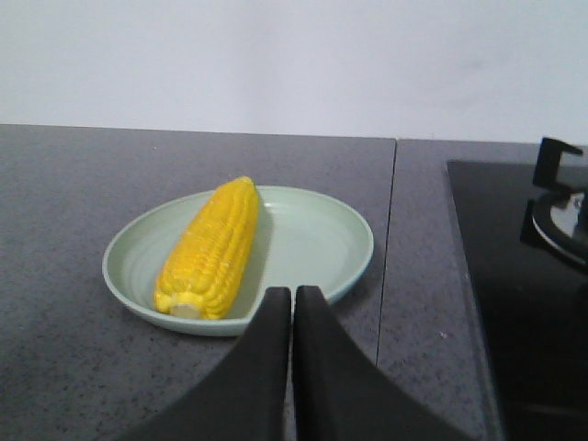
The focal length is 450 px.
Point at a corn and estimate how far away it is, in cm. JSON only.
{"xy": [198, 280], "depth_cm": 26.6}
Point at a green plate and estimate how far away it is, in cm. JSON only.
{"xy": [313, 241], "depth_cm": 37.1}
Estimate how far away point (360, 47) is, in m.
0.603
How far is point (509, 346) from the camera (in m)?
0.261
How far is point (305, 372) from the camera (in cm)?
8.8
